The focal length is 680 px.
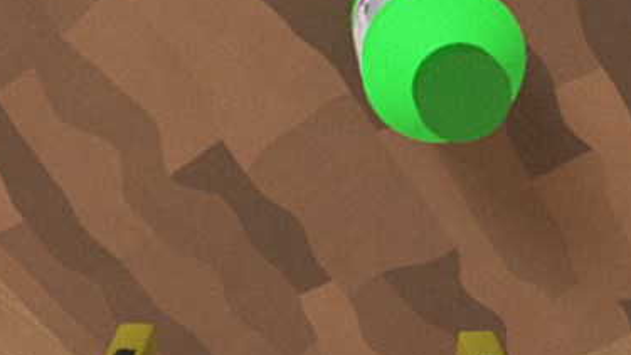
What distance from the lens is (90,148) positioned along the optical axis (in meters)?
0.358

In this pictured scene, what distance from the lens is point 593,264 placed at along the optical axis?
38.5 cm

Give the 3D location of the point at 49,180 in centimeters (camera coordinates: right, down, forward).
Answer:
(-14.5, 0.2, 36.6)

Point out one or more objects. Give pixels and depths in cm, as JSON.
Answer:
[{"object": "bottle", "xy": [436, 51], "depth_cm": 21.8}]

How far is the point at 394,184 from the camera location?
1.199 ft

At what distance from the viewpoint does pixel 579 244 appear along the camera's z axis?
38.0cm

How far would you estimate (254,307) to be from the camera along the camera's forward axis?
398 millimetres

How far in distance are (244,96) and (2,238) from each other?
16.3 centimetres

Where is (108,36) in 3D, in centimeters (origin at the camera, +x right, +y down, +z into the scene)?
(-10.3, -7.0, 33.3)

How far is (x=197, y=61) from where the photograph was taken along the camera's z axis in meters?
0.338

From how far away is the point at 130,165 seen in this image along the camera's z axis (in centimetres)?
36.2

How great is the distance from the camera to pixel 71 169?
1.191 feet
